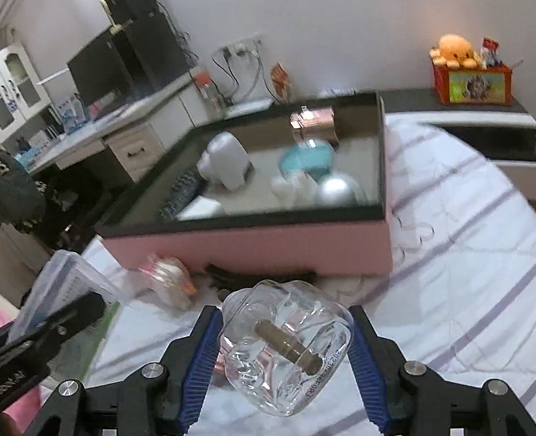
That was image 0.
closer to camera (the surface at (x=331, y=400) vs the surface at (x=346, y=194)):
the surface at (x=331, y=400)
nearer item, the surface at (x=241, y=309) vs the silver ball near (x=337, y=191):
the surface at (x=241, y=309)
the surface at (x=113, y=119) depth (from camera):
120 cm
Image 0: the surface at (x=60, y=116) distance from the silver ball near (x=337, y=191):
254 cm
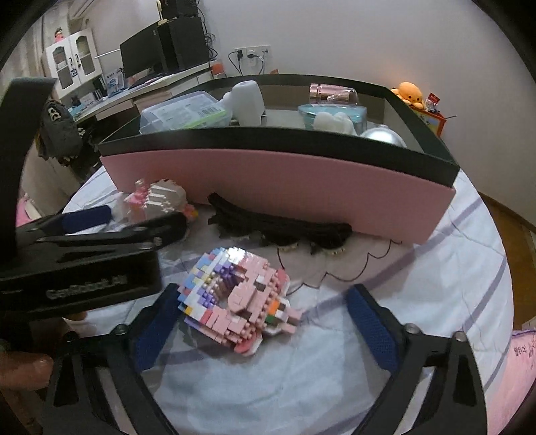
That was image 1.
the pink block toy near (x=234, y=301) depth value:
9 cm
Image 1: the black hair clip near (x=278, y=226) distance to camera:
12 cm
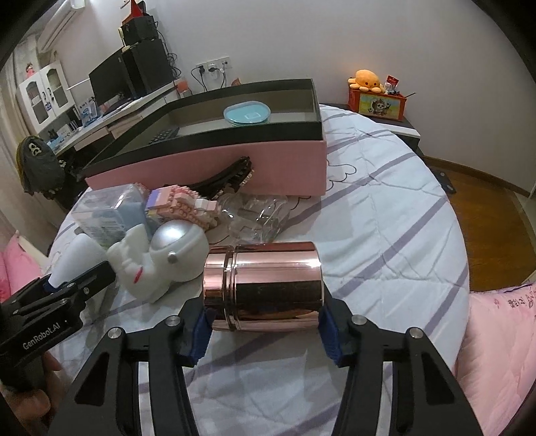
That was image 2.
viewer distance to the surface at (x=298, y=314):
9 cm
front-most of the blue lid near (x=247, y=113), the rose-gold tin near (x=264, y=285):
the rose-gold tin
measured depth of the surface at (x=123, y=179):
18 cm
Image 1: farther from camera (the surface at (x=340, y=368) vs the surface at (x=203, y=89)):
the surface at (x=203, y=89)
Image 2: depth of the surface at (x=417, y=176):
17 cm
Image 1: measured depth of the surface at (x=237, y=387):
8 cm
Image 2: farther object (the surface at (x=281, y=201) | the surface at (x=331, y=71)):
the surface at (x=331, y=71)
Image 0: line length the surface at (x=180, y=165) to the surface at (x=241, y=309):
34 cm
